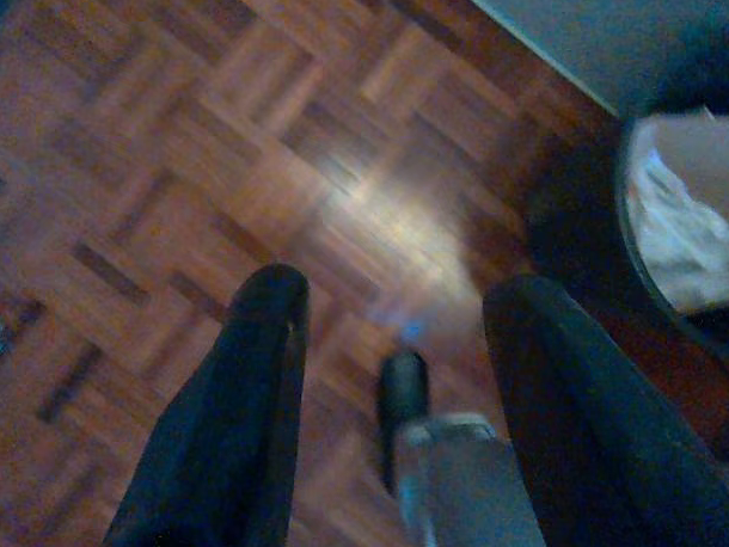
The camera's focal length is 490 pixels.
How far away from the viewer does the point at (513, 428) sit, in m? ~0.085 m
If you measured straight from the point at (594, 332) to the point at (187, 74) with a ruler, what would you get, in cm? ~69.6 cm
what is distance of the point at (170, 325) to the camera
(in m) ~0.646 m
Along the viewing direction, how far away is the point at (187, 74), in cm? ~65.1 cm
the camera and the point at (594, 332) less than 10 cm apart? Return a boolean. True
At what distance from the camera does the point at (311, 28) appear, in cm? ~65.9 cm
